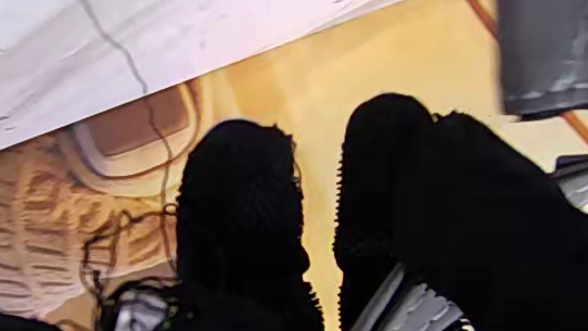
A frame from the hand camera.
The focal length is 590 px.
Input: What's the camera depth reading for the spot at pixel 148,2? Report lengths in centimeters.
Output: About 35.7 centimeters.
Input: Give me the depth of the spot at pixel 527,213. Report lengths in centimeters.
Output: About 7.4 centimeters.
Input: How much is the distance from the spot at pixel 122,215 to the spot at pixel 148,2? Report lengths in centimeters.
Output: About 19.0 centimeters.
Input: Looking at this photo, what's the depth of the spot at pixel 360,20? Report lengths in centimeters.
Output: About 55.3 centimeters.
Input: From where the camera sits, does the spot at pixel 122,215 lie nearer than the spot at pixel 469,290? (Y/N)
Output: N.
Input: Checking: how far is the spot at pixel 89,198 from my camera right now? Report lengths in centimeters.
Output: About 48.1 centimeters.
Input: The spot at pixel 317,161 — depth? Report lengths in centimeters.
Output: About 50.3 centimeters.
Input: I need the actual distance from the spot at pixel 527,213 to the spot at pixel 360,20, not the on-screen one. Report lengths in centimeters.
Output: About 49.8 centimeters.
